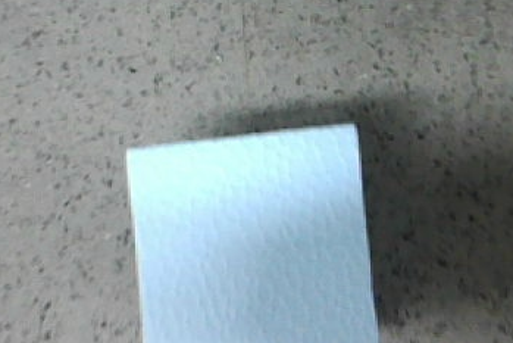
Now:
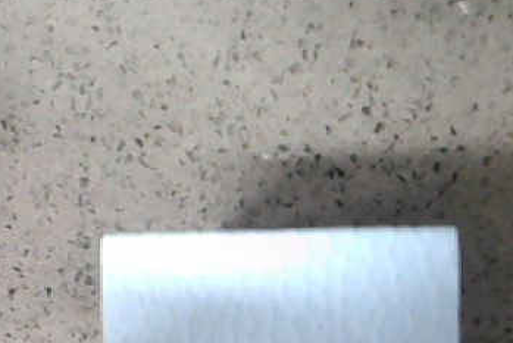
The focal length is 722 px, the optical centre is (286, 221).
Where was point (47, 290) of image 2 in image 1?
out of view
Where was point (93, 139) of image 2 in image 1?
out of view
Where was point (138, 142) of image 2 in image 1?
out of view
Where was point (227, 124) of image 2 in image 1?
out of view
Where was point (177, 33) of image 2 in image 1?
out of view
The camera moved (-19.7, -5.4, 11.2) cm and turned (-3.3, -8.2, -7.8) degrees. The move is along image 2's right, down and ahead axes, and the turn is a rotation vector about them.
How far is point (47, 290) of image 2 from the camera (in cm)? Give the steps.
In image 1: out of view, so can't triangulate
Estimated depth ≈ 19.1 cm
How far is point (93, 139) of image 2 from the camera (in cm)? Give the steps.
In image 1: out of view, so can't triangulate
Estimated depth ≈ 18.9 cm
